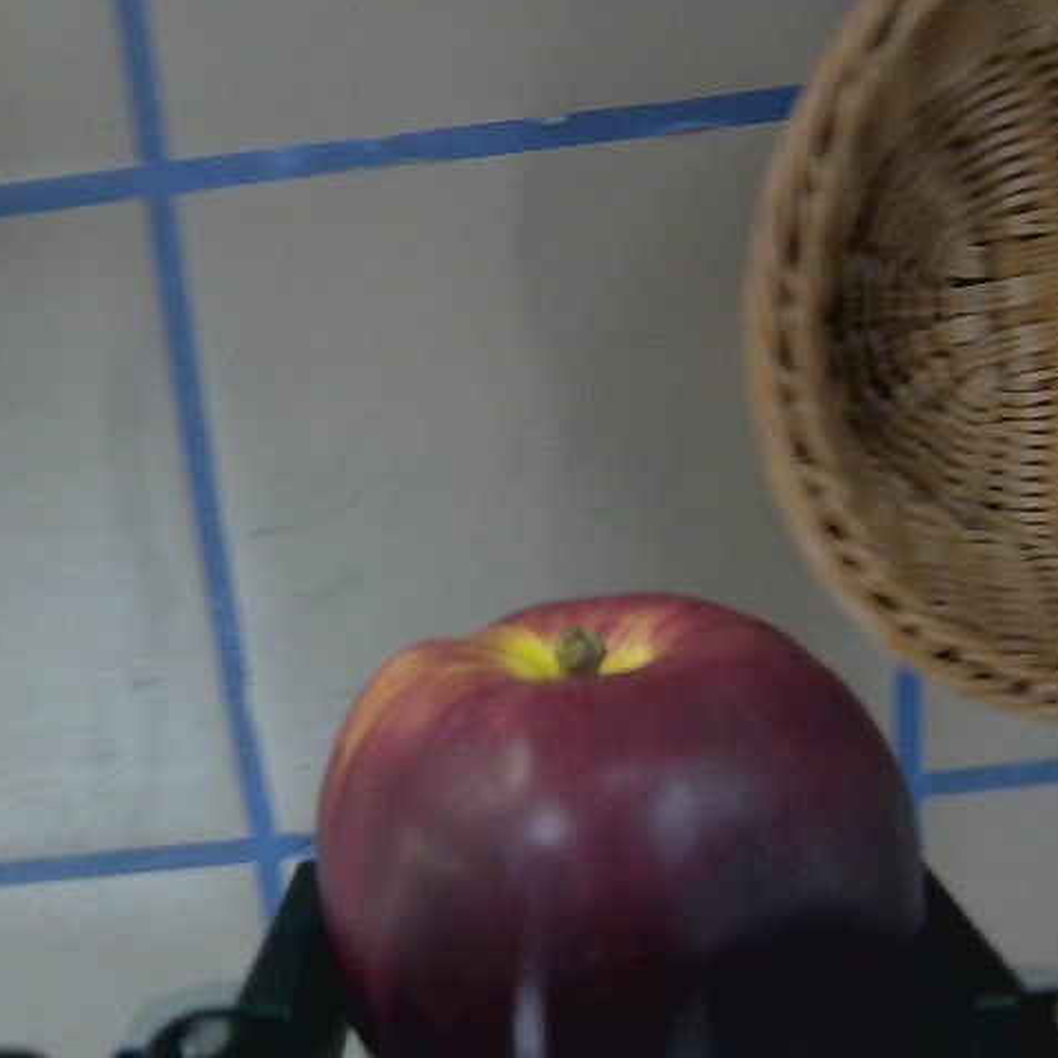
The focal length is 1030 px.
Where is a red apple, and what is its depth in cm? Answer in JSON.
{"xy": [615, 823], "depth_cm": 11.7}
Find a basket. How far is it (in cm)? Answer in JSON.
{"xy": [990, 280], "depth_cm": 32.8}
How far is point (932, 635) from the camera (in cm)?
28.3
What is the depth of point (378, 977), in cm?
12.3
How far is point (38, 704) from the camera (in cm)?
36.7
